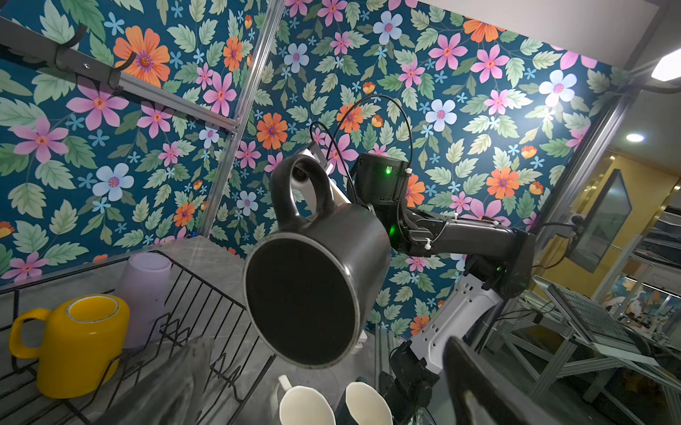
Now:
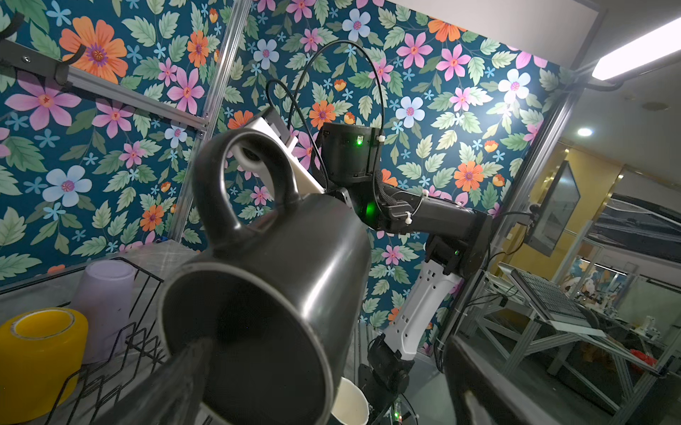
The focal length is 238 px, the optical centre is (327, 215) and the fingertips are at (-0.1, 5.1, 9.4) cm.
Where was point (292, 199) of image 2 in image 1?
[330, 205]
